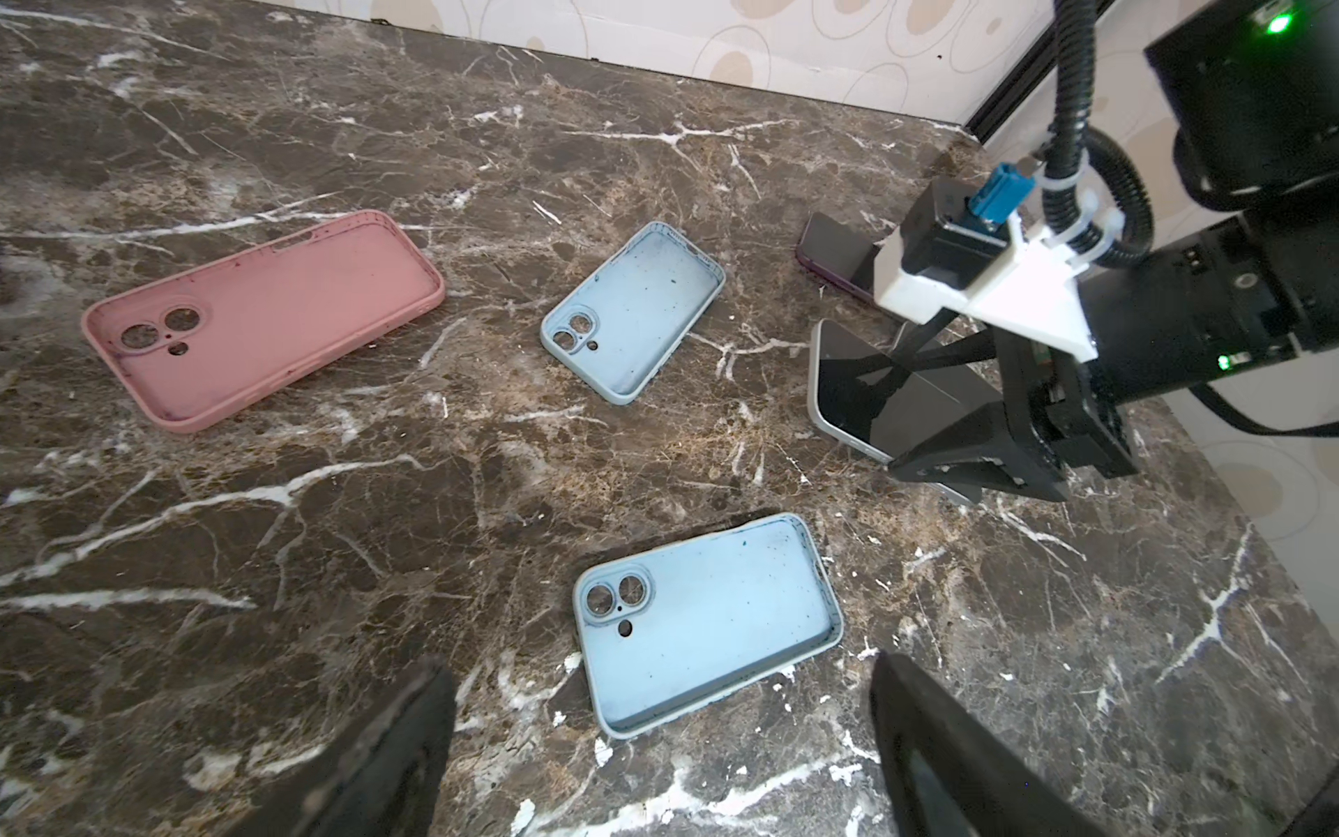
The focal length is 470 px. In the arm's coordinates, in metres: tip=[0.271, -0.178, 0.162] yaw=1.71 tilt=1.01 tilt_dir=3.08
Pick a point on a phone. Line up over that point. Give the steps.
Phone: pixel (872, 420)
Going straight down, the gripper lands at: (557, 700)
Gap right in the picture: about 0.206 m
Gap up in the picture: about 0.165 m
Picture right, in the arm's axes = (cos(yaw), sin(yaw)) = (cos(1.71), sin(1.71)) = (-0.139, 0.990)
Picture up, in the arm's axes = (-sin(yaw), cos(yaw)) = (-0.990, -0.139)
Move = gap right * picture right + gap up * picture up = 0.206 * (-0.139, 0.990) + 0.165 * (-0.990, -0.139) = (-0.192, 0.181) m
Target = tip + move = (0.271, -0.178) + (-0.192, 0.181) = (0.079, 0.003) m
Distance to move = sqrt((-0.192)^2 + 0.181^2) = 0.264 m
Lined up already (within 0.02 m)? 0.264 >= 0.02, so no
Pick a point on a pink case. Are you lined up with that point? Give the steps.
Pink case: pixel (295, 300)
Going straight down, the gripper lands at: (557, 700)
Gap right in the picture: about -0.164 m
Gap up in the picture: about 0.182 m
Picture right, in the arm's axes = (cos(yaw), sin(yaw)) = (cos(1.71), sin(1.71)) = (-0.139, 0.990)
Picture up, in the arm's axes = (-sin(yaw), cos(yaw)) = (-0.990, -0.139)
Move = gap right * picture right + gap up * picture up = -0.164 * (-0.139, 0.990) + 0.182 * (-0.990, -0.139) = (-0.157, -0.188) m
Target = tip + move = (0.271, -0.178) + (-0.157, -0.188) = (0.114, -0.366) m
Distance to move = sqrt((-0.157)^2 + (-0.188)^2) = 0.245 m
Lined up (within 0.02 m)? 0.245 >= 0.02, so no
